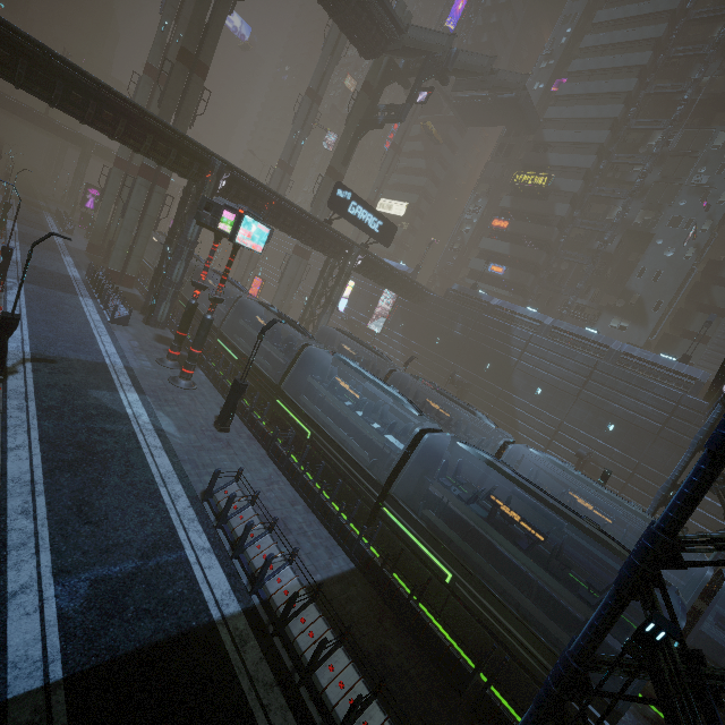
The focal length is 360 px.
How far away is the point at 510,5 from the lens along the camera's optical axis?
189 feet

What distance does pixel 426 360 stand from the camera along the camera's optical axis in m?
41.7

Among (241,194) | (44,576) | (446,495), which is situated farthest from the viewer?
(241,194)

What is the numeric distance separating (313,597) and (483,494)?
23.8 ft

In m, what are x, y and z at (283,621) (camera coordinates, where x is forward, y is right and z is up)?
(8.64, -1.88, -6.17)

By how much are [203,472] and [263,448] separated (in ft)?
12.2

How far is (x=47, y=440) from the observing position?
11328 millimetres

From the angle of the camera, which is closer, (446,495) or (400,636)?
(400,636)

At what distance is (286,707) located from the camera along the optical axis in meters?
7.46

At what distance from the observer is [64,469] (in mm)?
10562

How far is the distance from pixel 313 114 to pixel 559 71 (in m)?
35.2

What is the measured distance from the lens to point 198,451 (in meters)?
14.3

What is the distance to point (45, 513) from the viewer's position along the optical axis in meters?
9.05

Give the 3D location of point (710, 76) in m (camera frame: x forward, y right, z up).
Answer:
(39.12, 37.60, 30.87)

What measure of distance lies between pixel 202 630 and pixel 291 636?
80.4 inches

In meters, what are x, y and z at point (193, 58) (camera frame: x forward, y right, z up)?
(28.02, -13.09, 23.51)

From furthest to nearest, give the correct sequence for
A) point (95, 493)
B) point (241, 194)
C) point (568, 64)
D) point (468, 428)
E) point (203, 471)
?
1. point (568, 64)
2. point (241, 194)
3. point (468, 428)
4. point (203, 471)
5. point (95, 493)

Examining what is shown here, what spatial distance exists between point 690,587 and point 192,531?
18.0 m

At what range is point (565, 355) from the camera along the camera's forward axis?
106 feet

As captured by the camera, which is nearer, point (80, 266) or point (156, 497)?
point (156, 497)

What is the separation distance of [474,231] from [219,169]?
40140mm

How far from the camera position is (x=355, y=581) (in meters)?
11.6

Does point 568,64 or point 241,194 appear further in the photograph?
point 568,64
